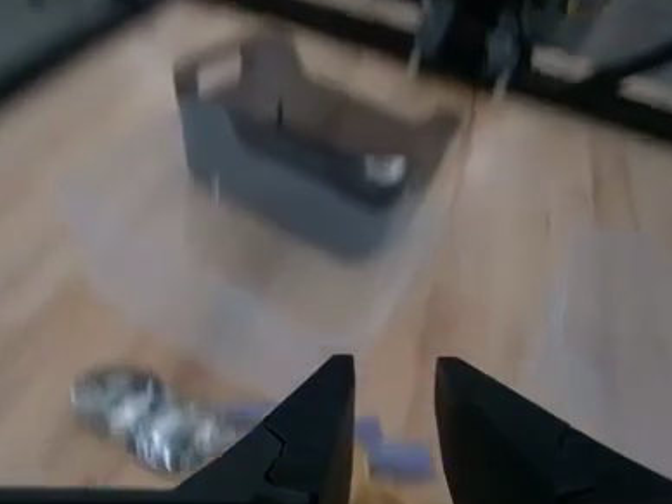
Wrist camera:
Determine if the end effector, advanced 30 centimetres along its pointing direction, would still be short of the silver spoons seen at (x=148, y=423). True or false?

False

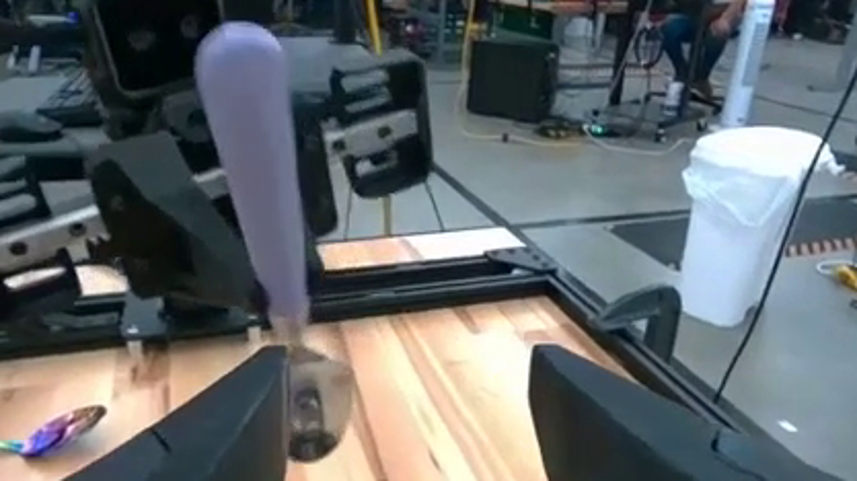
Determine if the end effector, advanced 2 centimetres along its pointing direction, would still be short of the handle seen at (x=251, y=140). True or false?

True

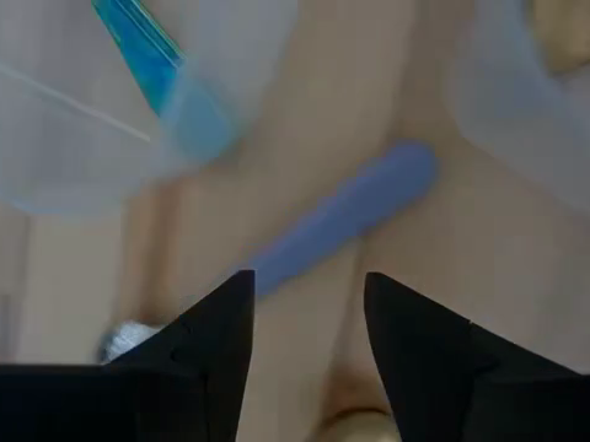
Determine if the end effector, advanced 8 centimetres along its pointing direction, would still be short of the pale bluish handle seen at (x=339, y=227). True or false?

False

